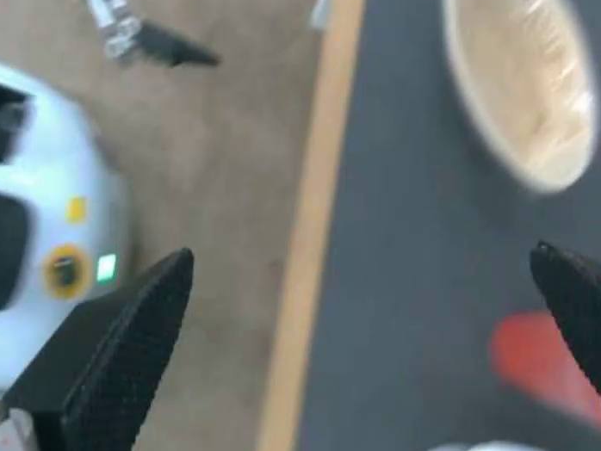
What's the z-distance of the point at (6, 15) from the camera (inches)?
Approximately 45.3 inches.
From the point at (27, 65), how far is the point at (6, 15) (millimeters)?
Approximately 115 millimeters.
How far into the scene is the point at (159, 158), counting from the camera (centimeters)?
Approximately 119.5 centimeters.
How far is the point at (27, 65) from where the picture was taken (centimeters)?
Approximately 115.1 centimeters.
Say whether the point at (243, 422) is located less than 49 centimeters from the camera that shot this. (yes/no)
No.
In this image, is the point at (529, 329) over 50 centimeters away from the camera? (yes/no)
No.
